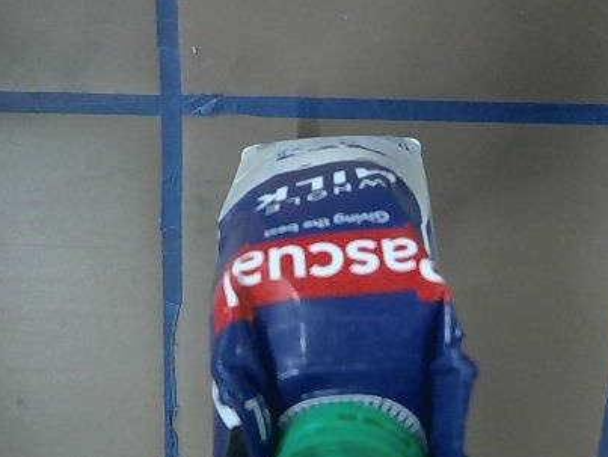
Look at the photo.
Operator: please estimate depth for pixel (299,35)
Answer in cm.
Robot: 32.8 cm
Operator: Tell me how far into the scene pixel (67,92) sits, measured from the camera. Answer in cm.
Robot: 33.3 cm
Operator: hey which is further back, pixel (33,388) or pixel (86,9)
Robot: pixel (33,388)
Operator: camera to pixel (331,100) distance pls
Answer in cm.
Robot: 33.6 cm
